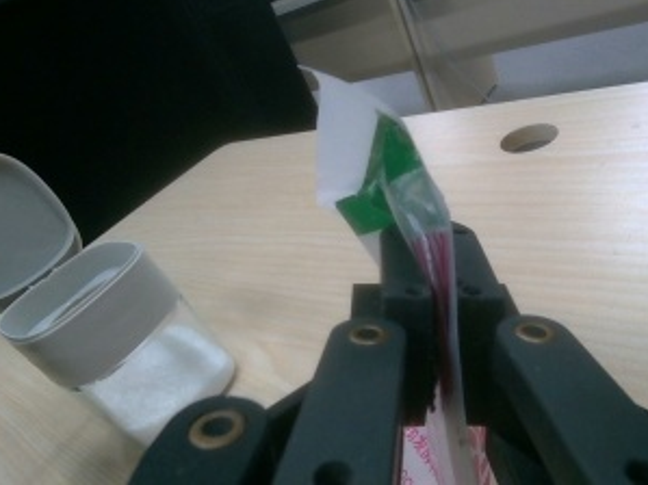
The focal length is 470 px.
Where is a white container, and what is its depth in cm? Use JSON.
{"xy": [100, 323], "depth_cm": 23.1}
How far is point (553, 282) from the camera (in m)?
0.26
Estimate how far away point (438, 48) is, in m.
1.67
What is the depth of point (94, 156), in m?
1.19
